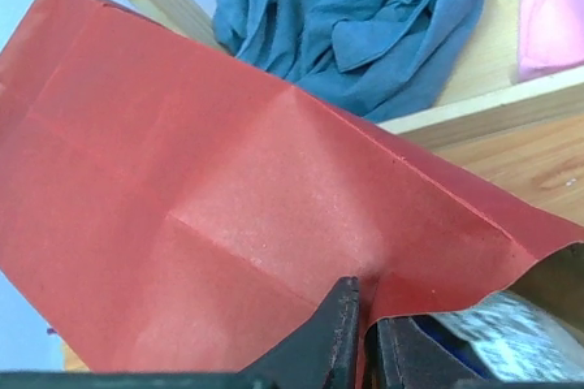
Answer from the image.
Query: What's the left-right separation from the fingertips to the red sheet seen at (174,202)? A rough figure will do.
Result: Left: 6 centimeters.
Query: Fingertips: closer than 60 centimeters to the cloth seen at (354,7)? Write 1 for yes and 0 for no.
Result: 1
Query: Tool tip moves 5 centimeters along its heading. Still short of the red sheet seen at (174,202) afterwards? Write 1 for yes and 0 for no.
Result: 0
